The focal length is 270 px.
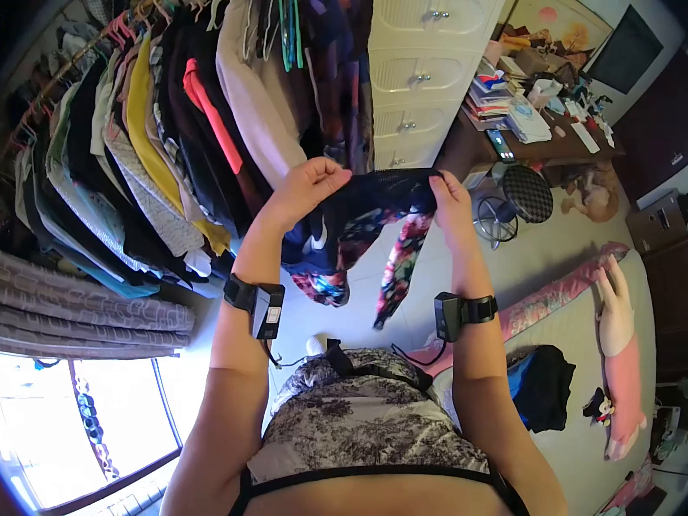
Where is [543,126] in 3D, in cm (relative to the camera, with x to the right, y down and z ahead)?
(87.0, -59.3, 81.5)

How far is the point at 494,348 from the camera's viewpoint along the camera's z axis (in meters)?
0.324

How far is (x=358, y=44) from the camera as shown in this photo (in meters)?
0.435

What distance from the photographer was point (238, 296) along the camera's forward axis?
1.011ft

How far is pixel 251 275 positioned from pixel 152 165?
0.361 m

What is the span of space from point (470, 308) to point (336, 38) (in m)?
0.546

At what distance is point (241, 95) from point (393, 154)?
0.878 m

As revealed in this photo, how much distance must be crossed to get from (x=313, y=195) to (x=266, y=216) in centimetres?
6.6

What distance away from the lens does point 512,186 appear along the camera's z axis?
1059 millimetres

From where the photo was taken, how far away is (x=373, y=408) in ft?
0.871

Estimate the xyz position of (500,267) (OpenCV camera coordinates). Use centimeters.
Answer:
(93.3, 5.5, 139.3)

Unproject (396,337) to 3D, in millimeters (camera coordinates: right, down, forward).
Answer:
(310, 466, 1498)

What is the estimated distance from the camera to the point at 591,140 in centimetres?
82.9

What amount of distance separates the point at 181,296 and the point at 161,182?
1.057 m

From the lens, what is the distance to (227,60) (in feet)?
1.018

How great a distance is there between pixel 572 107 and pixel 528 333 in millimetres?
1309

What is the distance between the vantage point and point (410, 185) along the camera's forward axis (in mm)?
380

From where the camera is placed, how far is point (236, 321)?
1.010 ft
